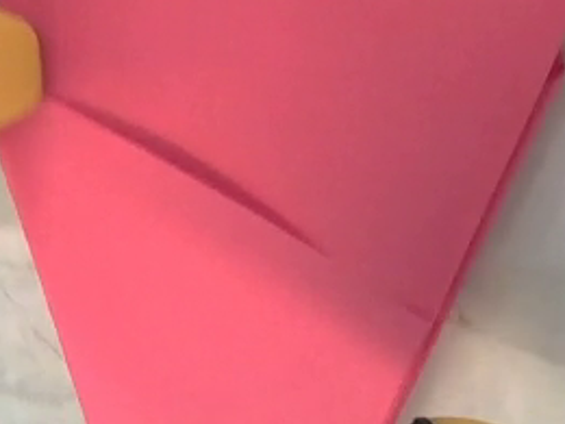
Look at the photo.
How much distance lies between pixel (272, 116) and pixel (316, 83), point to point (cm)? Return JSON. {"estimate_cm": 0.9}
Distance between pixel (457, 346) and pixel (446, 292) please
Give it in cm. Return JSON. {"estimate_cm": 0.9}
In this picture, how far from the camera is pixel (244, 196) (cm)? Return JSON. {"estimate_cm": 14.9}
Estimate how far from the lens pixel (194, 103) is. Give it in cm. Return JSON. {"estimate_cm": 15.2}
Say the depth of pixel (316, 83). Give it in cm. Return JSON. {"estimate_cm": 14.3}
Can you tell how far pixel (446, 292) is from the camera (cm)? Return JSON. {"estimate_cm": 13.7}
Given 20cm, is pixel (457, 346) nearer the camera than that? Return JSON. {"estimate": true}
